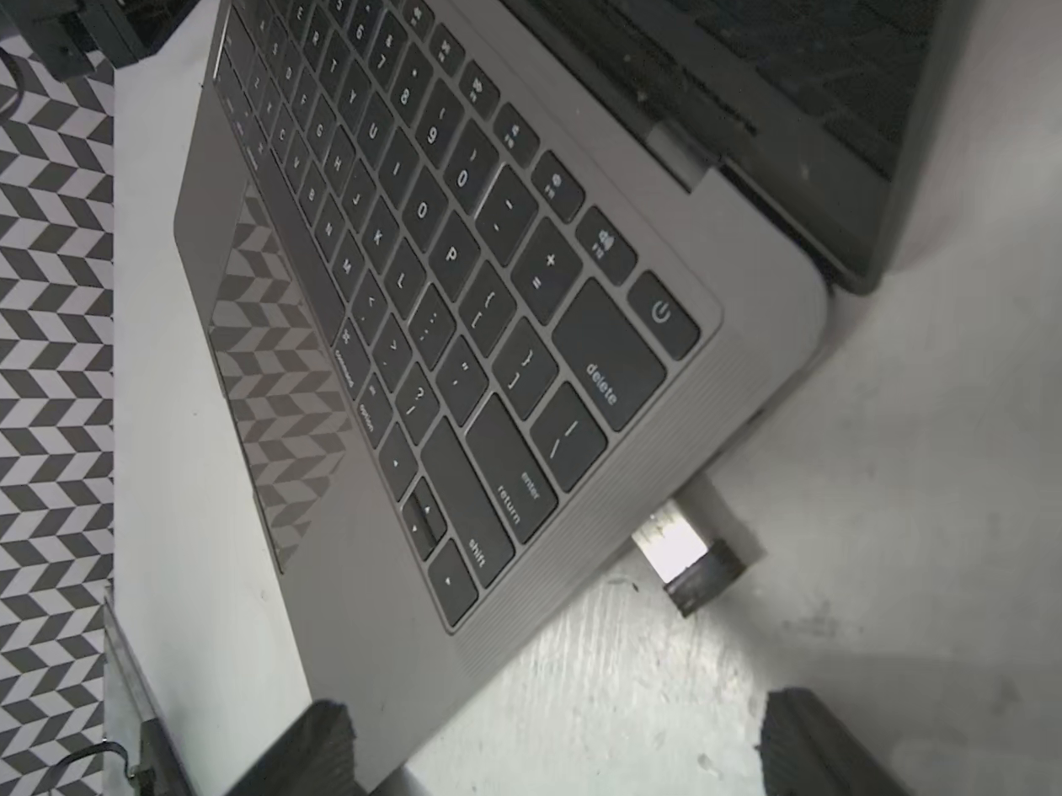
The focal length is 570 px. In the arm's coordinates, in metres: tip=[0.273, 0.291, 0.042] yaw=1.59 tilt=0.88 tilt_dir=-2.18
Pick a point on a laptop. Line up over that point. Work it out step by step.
Laptop: pixel (759, 320)
Where the gripper would land: (613, 644)
Gap right in the picture ≈ 0.033 m
Gap up in the picture ≈ 0.061 m
Picture right, in the arm's axes = (cos(yaw), sin(yaw)) = (cos(1.59), sin(1.59)) = (-0.019, 1.000)
Picture up, in the arm's axes = (-sin(yaw), cos(yaw)) = (-1.000, -0.019)
Move = gap right × picture right + gap up × picture up = 0.033 × (-0.019, 1.000) + 0.061 × (-1.000, -0.019) = (-0.062, 0.032) m
Target = tip + move = (0.273, 0.291) + (-0.062, 0.032) = (0.211, 0.323) m
Distance to move = √((-0.062)² + 0.032²) = 0.070 m
Lined up already (within 0.02 m)? 0.070 ≥ 0.02, so no
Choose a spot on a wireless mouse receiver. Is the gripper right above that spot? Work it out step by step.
Wireless mouse receiver: pixel (693, 552)
Where the gripper would land: (613, 644)
Gap right in the picture ≈ 0.019 m
Gap up in the picture ≈ 0.023 m
Picture right, in the arm's axes = (cos(yaw), sin(yaw)) = (cos(1.59), sin(1.59)) = (-0.019, 1.000)
Picture up, in the arm's axes = (-sin(yaw), cos(yaw)) = (-1.000, -0.019)
Move = gap right × picture right + gap up × picture up = 0.019 × (-0.019, 1.000) + 0.023 × (-1.000, -0.019) = (-0.023, 0.019) m
Target = tip + move = (0.273, 0.291) + (-0.023, 0.019) = (0.250, 0.310) m
Distance to move = √((-0.023)² + 0.019²) = 0.030 m
Lined up (within 0.02 m)? 0.030 ≥ 0.02, so no
